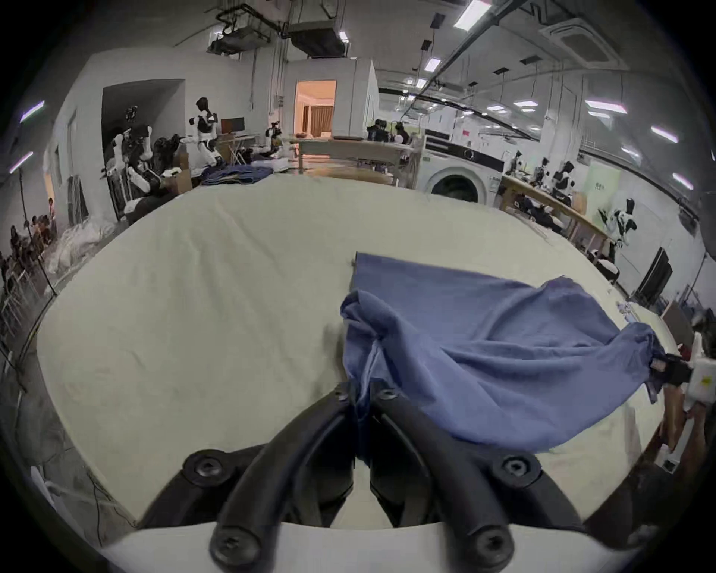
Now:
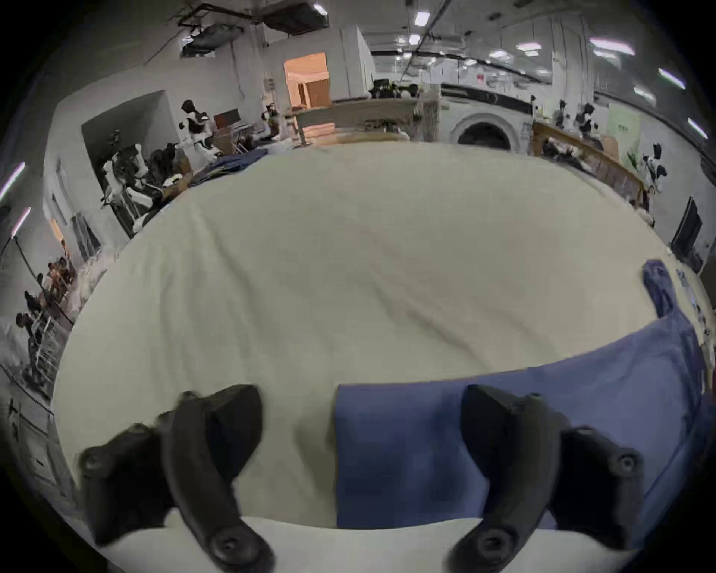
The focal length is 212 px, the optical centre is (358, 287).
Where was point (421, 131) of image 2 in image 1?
[404, 176]
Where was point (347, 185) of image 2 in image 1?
[335, 212]
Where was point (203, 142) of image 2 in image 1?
[206, 143]
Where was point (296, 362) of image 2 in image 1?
[300, 290]
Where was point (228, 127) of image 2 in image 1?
[231, 133]
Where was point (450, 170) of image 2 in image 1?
[409, 212]
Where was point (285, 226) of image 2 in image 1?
[293, 230]
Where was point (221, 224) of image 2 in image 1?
[245, 220]
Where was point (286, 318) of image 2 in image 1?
[295, 273]
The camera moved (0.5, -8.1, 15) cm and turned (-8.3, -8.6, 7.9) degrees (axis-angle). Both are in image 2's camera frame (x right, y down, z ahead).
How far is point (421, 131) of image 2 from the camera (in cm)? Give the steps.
In image 1: (404, 176)
Lens distortion: too large to triangulate
Depth by eye ≈ 106.4 cm
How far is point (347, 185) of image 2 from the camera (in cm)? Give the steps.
In image 1: (335, 212)
Lens distortion: too large to triangulate
Depth by eye ≈ 33.4 cm
